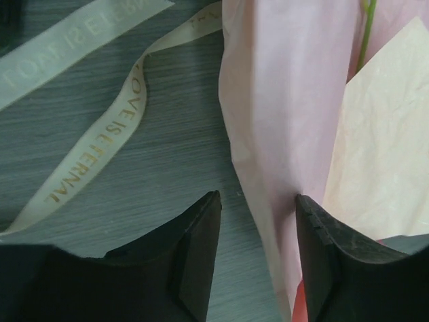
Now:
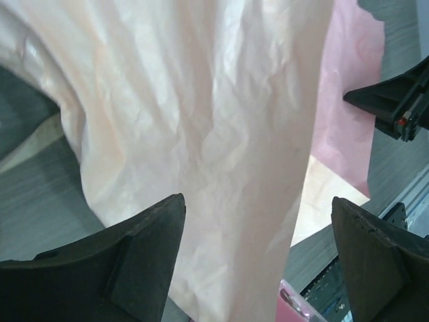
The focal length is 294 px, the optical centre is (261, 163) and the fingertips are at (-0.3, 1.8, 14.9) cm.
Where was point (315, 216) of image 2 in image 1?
out of view
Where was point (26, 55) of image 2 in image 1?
out of view
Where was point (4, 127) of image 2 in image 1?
[177, 7]
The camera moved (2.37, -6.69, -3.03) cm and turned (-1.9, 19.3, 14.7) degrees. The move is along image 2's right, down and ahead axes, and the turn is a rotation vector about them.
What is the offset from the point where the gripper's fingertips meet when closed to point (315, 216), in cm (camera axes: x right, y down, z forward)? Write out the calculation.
In image 1: out of view, so can't triangulate
Depth by eye ≈ 35.1 cm
Right of the camera = (x − centre x) × depth / focal length = (315 − 261) × 35.1 / 294 = 6.4 cm
Down from the camera = (y − centre y) × depth / focal length = (216 − 163) × 35.1 / 294 = 6.3 cm
From the fingertips = (right, down, depth) − fingertips = (6.4, 6.3, 35.1) − (-0.3, 1.8, 14.9) = (6.7, 4.5, 20.2) cm
Would closing now pinch that exact spot? no
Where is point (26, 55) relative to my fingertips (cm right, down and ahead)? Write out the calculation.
In image 1: out of view, so can't triangulate
Depth by eye ≈ 17.1 cm
Right of the camera ≈ -13.9 cm
Down from the camera ≈ -6.4 cm
From the fingertips = (right, down, depth) − fingertips = (-13.9, -6.4, 17.1) − (-0.3, 1.8, 14.9) = (-13.6, -8.2, 2.2) cm
Would closing now pinch that exact spot? no
